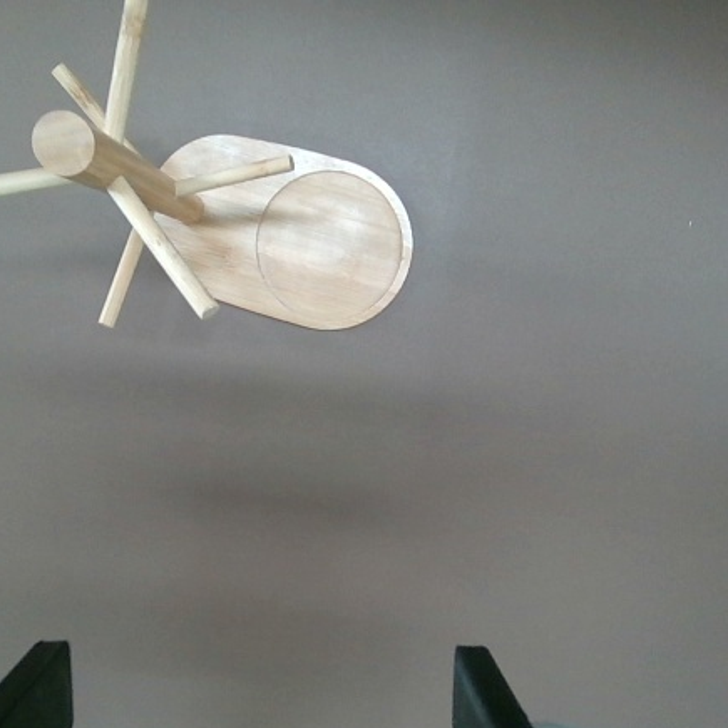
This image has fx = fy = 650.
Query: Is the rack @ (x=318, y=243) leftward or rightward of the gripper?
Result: right
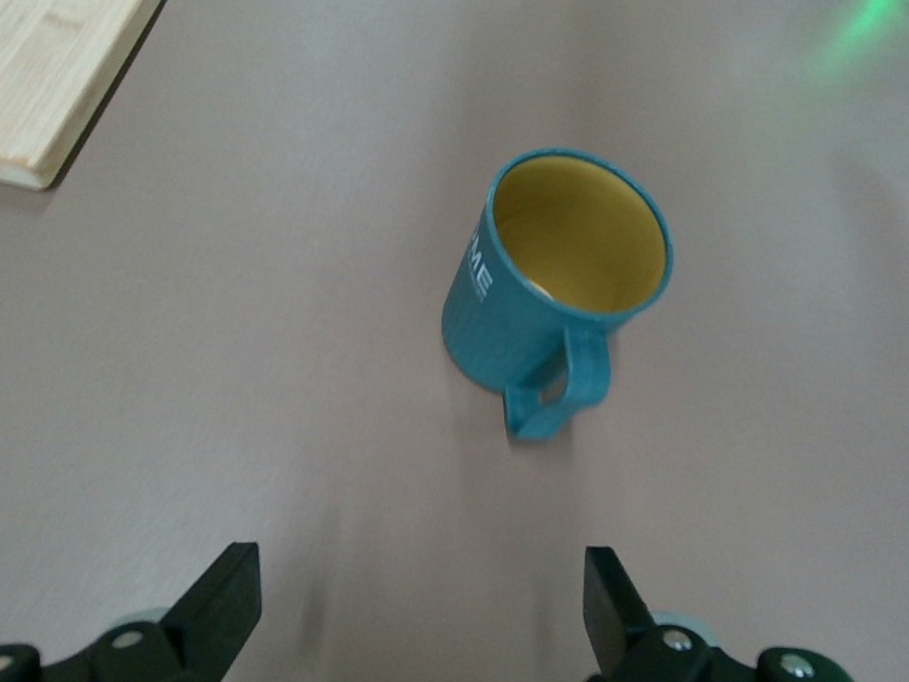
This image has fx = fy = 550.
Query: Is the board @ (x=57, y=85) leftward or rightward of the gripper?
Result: left
